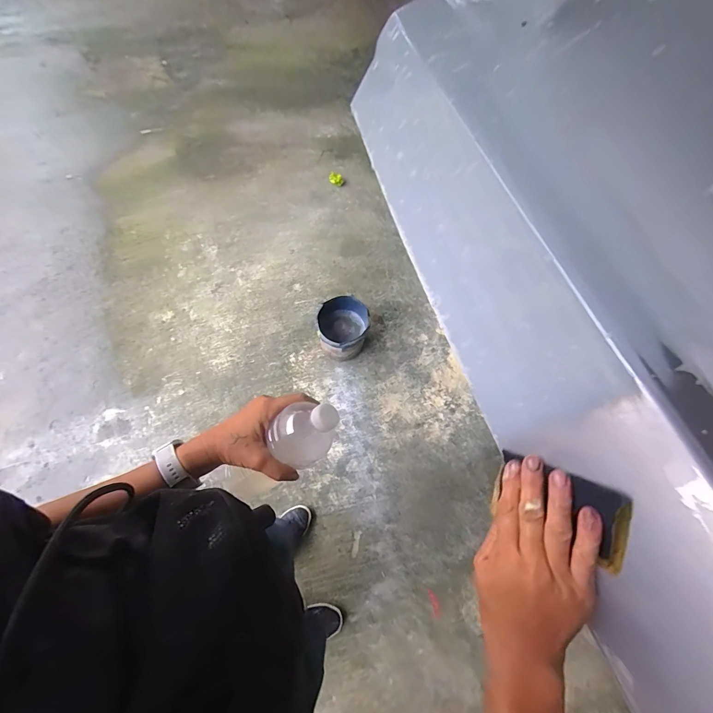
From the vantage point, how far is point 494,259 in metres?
0.380

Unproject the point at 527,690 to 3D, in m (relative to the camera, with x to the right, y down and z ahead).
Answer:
(0.138, 0.270, 0.286)

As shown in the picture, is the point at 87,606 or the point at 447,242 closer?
the point at 87,606

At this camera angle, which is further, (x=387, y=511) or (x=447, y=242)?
(x=387, y=511)

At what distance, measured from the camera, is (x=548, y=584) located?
304 mm

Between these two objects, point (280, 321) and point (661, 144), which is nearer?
point (661, 144)

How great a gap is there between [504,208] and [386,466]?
4.124 feet

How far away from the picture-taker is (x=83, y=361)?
1.634 meters

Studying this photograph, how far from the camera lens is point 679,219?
0.292m

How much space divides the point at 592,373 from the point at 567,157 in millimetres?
211

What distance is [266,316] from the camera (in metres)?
1.723

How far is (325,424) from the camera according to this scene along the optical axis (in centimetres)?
40.3

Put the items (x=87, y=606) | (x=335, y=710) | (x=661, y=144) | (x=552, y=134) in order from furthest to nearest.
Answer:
(x=335, y=710), (x=552, y=134), (x=661, y=144), (x=87, y=606)

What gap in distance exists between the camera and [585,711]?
1200 mm

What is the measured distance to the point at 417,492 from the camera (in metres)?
1.426

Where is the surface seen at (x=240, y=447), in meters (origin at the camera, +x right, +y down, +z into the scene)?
(-0.139, 0.108, 0.423)

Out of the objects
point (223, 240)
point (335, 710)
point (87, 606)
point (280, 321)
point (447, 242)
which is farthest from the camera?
point (223, 240)

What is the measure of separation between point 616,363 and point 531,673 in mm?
262

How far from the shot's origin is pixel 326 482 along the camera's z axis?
1.438m

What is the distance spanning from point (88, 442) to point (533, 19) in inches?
75.27

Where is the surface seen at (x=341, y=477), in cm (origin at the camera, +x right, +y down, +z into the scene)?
(-5.9, 49.3, 144.9)

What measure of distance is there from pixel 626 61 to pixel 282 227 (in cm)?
186.0

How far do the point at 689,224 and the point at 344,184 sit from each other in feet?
6.776
